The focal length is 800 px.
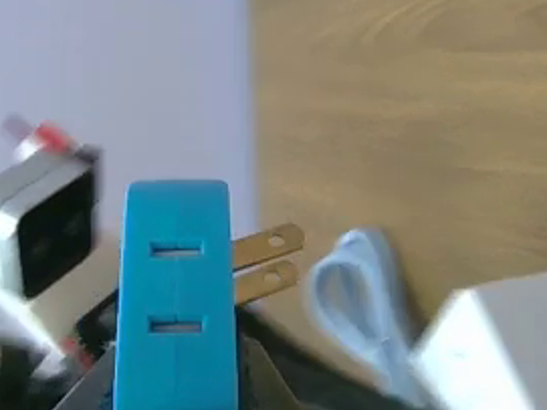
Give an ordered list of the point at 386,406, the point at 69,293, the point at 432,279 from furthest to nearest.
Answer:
the point at 432,279
the point at 69,293
the point at 386,406

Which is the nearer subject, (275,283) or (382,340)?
(275,283)

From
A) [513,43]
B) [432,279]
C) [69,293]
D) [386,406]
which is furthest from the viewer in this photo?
[432,279]

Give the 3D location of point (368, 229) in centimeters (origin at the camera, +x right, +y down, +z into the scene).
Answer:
(5.4, 1.4, 46.4)

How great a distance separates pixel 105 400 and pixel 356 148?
0.383 metres

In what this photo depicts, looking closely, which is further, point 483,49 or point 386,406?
point 483,49

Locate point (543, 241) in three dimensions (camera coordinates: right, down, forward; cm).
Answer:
(10.7, 1.5, 32.4)

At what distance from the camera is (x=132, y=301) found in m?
0.109

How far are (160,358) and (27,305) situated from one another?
193 mm

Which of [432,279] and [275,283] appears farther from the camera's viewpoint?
[432,279]

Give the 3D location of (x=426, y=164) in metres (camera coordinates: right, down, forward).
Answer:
(0.075, -0.020, 0.405)

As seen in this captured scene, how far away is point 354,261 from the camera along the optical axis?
18.40 inches

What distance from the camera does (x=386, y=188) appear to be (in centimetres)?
44.8

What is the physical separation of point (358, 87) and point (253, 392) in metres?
0.372

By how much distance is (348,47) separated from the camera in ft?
1.556

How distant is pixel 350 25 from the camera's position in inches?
18.46

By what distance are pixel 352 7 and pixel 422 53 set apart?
82mm

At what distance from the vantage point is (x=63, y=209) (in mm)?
278

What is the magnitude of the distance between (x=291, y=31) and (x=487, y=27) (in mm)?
227

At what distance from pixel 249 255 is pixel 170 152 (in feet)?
2.024

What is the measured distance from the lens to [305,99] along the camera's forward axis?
54.3cm

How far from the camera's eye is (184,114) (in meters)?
0.783

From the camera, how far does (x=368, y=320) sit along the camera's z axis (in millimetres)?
464
